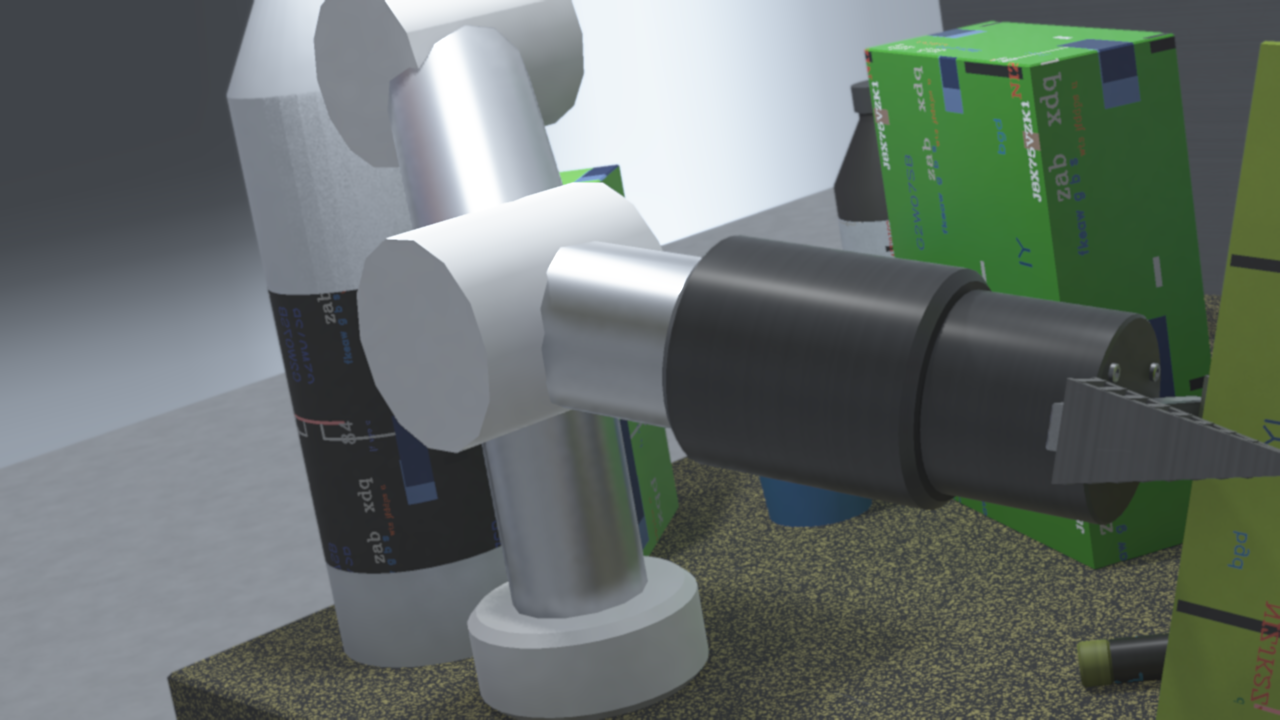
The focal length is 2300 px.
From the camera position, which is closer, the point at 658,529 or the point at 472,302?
the point at 472,302

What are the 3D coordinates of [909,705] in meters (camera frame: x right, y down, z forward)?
(0.093, 0.120, 0.797)

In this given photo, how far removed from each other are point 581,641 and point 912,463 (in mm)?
240

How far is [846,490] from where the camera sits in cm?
63.6

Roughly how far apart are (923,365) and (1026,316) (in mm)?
30

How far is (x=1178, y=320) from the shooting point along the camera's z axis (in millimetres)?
886

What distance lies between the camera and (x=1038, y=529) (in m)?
0.93

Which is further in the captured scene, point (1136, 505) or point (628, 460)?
point (628, 460)

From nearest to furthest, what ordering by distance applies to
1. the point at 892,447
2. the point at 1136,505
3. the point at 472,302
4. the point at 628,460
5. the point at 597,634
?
the point at 892,447
the point at 472,302
the point at 597,634
the point at 1136,505
the point at 628,460

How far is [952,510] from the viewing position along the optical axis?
993 millimetres

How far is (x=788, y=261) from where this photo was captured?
63.9cm

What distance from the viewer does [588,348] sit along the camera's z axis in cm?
66.3

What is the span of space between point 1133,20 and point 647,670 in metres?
2.81

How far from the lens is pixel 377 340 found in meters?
0.70

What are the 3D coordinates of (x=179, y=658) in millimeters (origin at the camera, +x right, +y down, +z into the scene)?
(-763, 495, 3811)

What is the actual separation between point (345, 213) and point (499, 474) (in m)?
0.12

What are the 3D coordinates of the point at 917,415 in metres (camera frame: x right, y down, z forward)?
(0.073, 0.015, 0.609)

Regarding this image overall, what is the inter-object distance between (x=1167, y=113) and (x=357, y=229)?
1.017 ft

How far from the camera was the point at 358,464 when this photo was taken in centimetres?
89.9

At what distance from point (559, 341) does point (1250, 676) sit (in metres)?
0.22

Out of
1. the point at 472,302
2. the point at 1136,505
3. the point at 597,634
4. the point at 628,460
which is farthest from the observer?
the point at 628,460

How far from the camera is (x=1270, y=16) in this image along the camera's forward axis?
3287 millimetres
